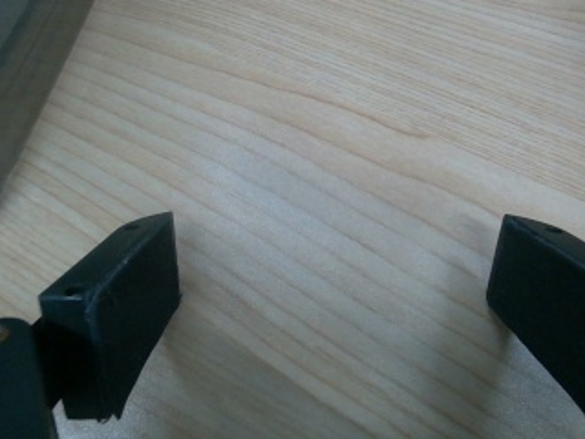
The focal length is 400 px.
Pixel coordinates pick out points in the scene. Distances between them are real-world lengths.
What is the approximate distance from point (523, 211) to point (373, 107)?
55mm

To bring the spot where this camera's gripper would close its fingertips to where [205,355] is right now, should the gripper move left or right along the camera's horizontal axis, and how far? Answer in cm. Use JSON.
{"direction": "left", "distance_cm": 3.0}

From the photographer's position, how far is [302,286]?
103 mm

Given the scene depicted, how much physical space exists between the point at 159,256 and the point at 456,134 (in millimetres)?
97

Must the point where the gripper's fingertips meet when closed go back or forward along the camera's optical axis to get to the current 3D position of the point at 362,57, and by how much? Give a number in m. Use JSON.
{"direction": "forward", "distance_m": 0.030}

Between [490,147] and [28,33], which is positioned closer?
[490,147]

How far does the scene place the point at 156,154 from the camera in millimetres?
123

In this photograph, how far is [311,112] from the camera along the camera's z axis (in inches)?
5.12

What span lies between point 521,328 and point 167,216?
7.7 centimetres

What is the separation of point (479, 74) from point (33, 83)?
0.509ft

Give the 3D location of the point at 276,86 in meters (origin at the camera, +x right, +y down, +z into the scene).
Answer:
(-0.005, -0.045, 0.135)

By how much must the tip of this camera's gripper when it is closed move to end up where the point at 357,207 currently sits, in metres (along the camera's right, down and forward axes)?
(0.009, -0.010, 0.001)

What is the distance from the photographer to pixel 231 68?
140 mm

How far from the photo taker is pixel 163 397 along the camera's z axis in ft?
0.298

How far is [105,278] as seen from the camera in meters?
0.062

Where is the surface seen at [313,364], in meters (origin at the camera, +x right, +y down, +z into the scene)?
(0.005, 0.034, 0.094)

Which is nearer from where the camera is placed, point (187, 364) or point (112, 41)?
point (187, 364)

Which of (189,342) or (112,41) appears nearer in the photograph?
(189,342)

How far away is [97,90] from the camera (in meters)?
0.136

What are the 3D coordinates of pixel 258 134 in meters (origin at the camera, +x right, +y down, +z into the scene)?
(-0.011, -0.027, 0.126)

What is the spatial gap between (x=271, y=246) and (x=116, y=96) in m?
0.078

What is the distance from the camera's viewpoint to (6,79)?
0.452 ft

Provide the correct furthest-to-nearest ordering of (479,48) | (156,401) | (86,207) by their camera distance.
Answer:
(479,48) > (86,207) > (156,401)

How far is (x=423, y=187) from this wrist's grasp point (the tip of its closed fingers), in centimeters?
3.3

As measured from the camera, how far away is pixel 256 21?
15.2 centimetres

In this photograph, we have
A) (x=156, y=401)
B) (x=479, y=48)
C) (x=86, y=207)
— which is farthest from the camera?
(x=479, y=48)

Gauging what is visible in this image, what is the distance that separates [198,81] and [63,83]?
4.7 cm
